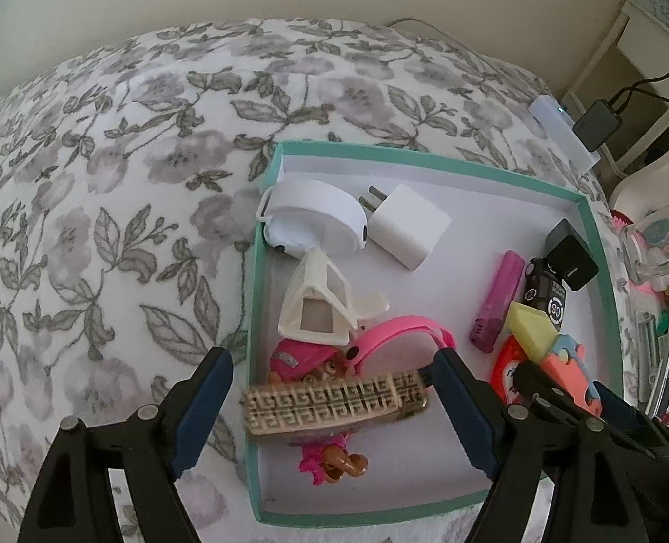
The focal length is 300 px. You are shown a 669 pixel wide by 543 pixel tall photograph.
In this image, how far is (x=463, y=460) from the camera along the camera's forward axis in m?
0.15

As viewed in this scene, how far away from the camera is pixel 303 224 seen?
164 mm

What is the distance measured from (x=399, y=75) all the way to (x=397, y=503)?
15.28 inches

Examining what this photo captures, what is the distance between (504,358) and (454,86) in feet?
0.98

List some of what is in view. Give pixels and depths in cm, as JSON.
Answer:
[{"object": "teal-rimmed white box", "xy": [429, 159], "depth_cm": 20.0}, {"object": "pink doll", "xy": [331, 461], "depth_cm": 12.2}, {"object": "beige patterned hair clip", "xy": [331, 405], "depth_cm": 12.0}]

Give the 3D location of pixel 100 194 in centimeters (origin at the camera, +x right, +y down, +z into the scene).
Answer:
(-19.9, -6.6, 19.3)

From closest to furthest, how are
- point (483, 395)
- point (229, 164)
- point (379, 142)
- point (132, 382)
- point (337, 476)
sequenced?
point (483, 395), point (337, 476), point (132, 382), point (229, 164), point (379, 142)

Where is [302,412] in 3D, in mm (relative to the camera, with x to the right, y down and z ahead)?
(-13, 59, 116)

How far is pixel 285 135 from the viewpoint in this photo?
227 millimetres

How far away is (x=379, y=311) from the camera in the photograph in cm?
15.0

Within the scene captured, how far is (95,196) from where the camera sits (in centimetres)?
19.1

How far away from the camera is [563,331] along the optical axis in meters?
0.19

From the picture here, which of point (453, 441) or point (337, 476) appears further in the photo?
point (453, 441)

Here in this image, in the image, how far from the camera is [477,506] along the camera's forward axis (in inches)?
5.63

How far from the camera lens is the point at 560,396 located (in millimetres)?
104

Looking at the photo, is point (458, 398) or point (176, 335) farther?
point (176, 335)

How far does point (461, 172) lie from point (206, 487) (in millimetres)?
283

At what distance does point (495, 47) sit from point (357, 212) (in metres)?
0.47
